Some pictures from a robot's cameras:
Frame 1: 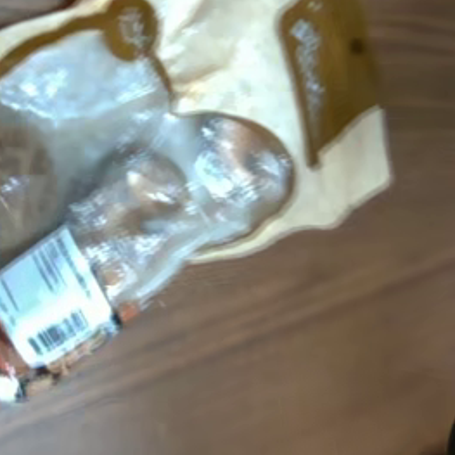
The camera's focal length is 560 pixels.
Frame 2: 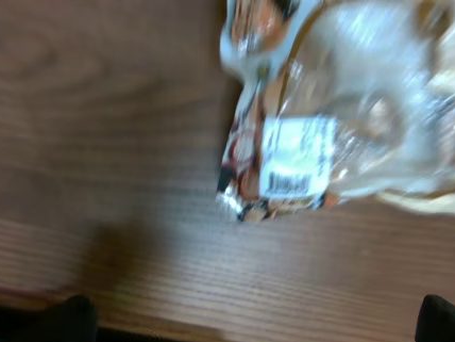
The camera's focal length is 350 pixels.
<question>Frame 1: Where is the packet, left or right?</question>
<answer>left</answer>
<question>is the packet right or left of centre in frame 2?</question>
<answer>right</answer>
